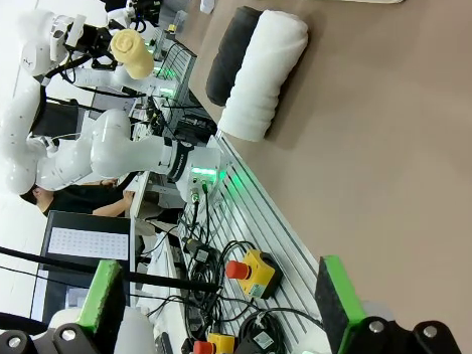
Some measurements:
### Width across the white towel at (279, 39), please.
~0.070 m

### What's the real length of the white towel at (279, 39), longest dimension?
~0.209 m

